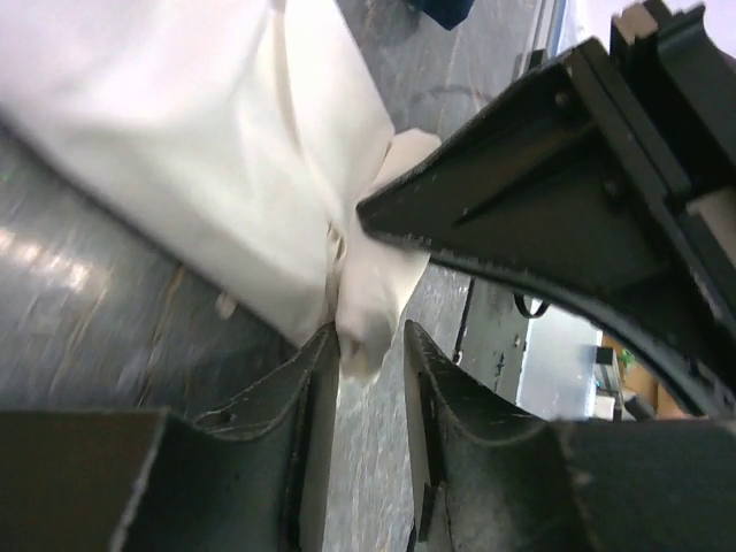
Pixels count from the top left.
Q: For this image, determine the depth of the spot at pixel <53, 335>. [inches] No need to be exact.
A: About 3 in.
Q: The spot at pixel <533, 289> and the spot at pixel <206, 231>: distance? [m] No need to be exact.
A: About 0.09 m.
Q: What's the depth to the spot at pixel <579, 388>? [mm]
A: About 574 mm.
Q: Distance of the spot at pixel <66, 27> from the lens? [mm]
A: About 86 mm.
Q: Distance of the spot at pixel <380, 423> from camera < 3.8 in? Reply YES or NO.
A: NO.
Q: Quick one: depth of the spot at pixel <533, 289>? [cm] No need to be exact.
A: About 13 cm.
